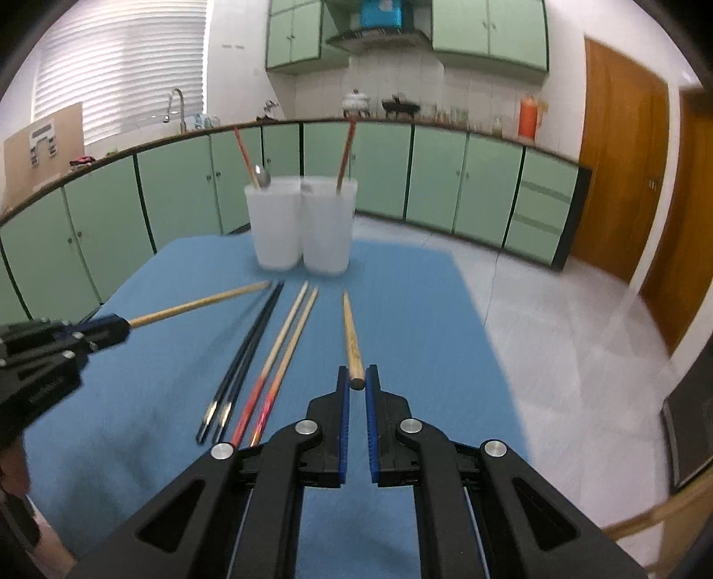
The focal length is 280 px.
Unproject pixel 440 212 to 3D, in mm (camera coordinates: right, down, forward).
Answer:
(574, -624, 1750)

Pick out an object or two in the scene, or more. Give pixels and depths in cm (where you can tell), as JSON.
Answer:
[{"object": "blue cloth", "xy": [401, 312], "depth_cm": 32.3}, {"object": "dark chair", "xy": [691, 423]}, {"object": "red chopstick", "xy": [243, 152]}, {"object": "spoon", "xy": [264, 176], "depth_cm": 35.8}]

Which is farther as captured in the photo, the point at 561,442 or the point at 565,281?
the point at 565,281

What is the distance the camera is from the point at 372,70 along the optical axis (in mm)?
1785

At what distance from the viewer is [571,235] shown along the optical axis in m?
1.317

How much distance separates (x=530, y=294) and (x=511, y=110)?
4.846 ft

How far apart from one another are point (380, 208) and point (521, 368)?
1.512 metres

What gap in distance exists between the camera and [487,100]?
1522mm

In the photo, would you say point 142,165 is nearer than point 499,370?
No

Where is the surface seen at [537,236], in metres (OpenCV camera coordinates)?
(1.179, -0.436, 1.466)

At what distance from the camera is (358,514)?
0.143 meters

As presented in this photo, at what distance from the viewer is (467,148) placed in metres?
1.418

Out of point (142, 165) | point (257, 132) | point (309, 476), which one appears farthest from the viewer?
point (257, 132)

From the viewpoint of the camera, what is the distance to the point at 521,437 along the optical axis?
7.34 inches

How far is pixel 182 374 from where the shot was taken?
0.227 meters

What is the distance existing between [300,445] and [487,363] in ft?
0.804

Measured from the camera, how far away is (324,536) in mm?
129

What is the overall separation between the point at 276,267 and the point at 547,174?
5.532 feet
